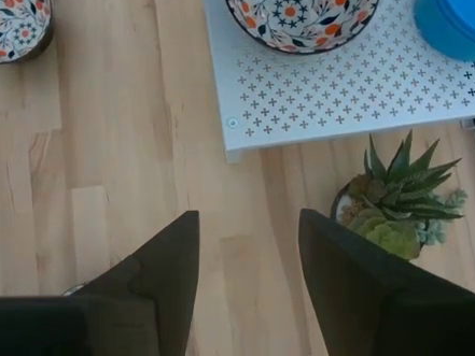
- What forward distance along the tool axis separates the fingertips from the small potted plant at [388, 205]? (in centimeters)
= 21.2
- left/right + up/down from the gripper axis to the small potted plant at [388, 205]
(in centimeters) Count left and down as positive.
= -15.7, 10.3
